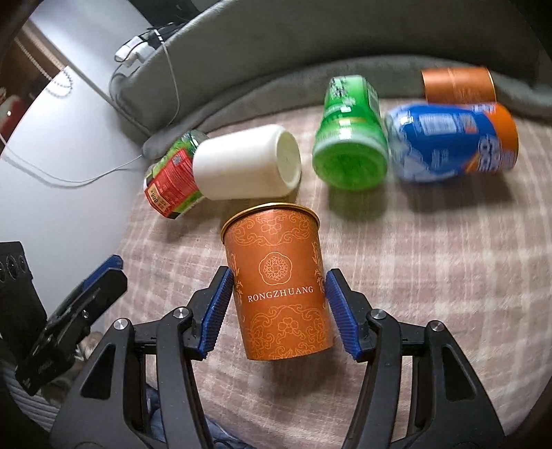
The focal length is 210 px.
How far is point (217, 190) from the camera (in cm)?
20.9
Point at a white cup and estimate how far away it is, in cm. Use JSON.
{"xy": [255, 162], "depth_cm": 17.4}
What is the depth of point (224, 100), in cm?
31.5
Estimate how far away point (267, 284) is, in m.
0.103
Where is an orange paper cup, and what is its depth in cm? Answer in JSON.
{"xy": [271, 242], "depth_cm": 11.0}
